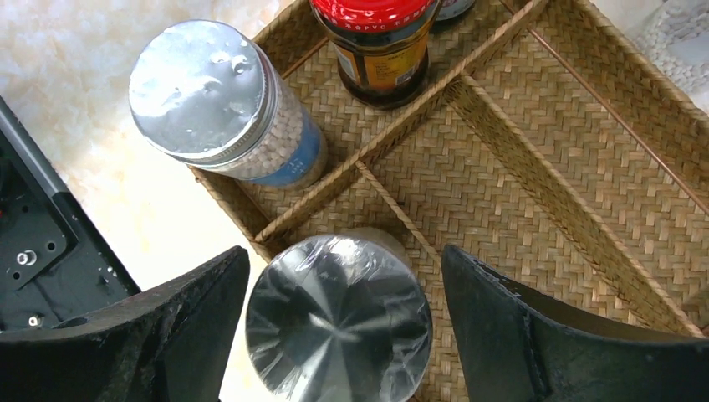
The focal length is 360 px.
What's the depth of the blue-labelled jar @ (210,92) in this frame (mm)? 139 millimeters
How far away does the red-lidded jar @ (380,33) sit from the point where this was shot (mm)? 160 millimeters
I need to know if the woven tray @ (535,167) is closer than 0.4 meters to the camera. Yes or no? Yes
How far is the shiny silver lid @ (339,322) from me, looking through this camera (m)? 0.128 meters
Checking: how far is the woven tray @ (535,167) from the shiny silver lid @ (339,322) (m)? 0.173 meters
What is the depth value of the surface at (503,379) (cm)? 9.0 centimeters
